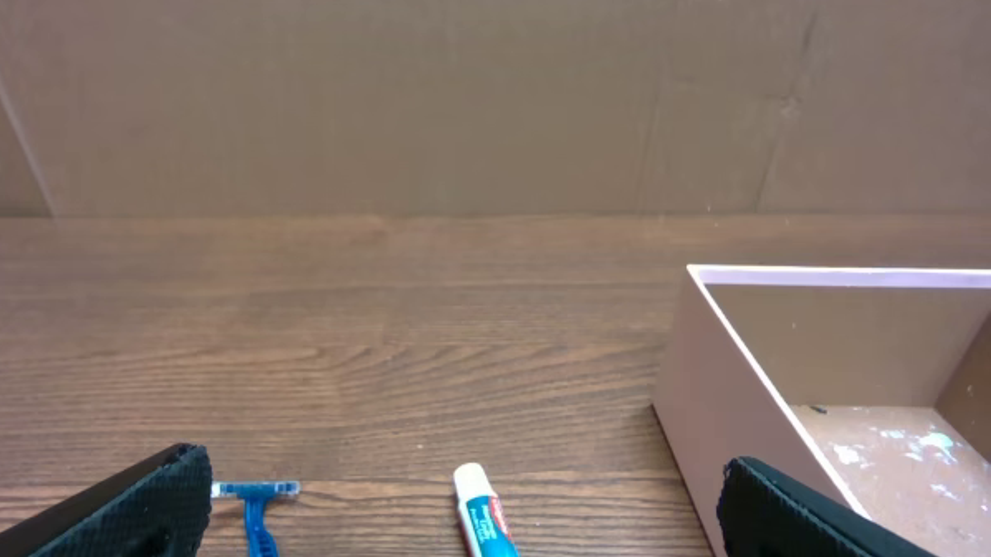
Fingertips: closer than 30 centimetres to the toothpaste tube?
A) No
B) Yes
-> B
Which side of the fingers is the blue razor on, and how far over?
A) left 9.9 centimetres
B) right 9.9 centimetres
-> A
The blue razor: still ahead of the fingertips after they advance 26 centimetres in the direction they face?
A) Yes
B) No
-> B
